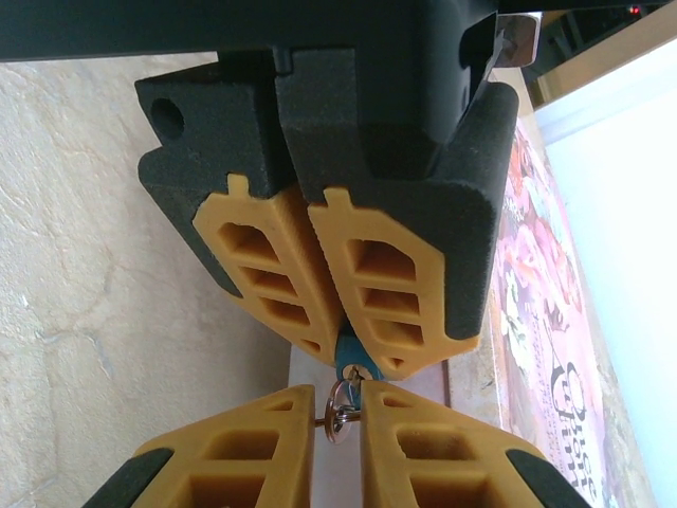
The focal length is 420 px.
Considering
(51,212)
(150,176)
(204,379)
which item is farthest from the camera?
(204,379)

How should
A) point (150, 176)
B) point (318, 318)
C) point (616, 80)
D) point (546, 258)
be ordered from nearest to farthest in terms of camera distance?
point (150, 176) → point (318, 318) → point (546, 258) → point (616, 80)

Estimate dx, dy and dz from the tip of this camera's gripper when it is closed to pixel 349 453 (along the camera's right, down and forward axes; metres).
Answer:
(0.004, 0.033, 0.044)

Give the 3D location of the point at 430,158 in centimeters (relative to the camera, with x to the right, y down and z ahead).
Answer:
(1.1, -1.0, 4.7)

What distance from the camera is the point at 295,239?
6.9cm

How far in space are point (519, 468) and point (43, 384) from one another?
14.9 centimetres

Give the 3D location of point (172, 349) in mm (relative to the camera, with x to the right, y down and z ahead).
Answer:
(-67, 40, 171)

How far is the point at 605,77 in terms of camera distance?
610 millimetres

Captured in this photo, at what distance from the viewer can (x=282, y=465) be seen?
6.1 centimetres

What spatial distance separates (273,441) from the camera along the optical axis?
7.1 centimetres

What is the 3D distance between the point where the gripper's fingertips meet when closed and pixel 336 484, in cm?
6.2

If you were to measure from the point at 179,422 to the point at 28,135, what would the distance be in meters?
0.125

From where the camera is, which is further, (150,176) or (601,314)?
(601,314)

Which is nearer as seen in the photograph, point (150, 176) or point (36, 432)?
point (150, 176)

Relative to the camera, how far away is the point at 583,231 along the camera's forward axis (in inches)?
24.62

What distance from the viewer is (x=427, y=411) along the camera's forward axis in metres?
0.077

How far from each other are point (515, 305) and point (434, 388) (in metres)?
0.047

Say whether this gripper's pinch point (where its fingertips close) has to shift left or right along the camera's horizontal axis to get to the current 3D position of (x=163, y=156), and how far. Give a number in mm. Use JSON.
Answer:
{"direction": "left", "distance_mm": 27}

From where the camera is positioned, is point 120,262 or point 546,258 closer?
point 120,262

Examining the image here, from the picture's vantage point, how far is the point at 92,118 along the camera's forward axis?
0.175m

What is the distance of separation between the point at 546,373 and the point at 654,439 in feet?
1.831

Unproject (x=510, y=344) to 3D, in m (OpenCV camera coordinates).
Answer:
(0.057, 0.031, 0.137)

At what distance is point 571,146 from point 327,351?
2.233ft

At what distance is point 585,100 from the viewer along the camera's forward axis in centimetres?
62.8

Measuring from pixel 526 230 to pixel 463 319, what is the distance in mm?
137

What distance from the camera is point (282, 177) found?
0.203 feet

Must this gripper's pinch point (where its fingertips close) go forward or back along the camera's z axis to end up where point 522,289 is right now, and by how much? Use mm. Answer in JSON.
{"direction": "forward", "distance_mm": 70}
